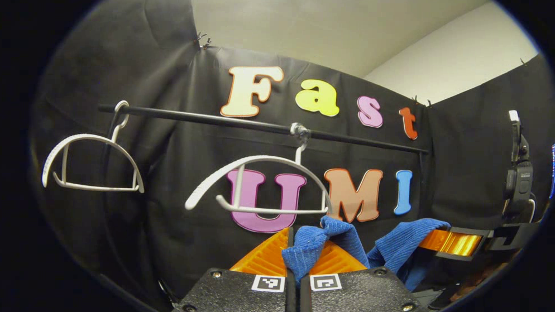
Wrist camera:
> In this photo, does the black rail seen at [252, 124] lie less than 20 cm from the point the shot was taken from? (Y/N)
N
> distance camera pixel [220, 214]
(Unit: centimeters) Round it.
approximately 62 cm
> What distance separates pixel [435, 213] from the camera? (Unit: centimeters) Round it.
approximately 76 cm
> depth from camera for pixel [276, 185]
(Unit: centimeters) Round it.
approximately 68 cm
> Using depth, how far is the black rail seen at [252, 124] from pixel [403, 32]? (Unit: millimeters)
approximately 2108 mm
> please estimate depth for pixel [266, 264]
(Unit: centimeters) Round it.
approximately 9 cm
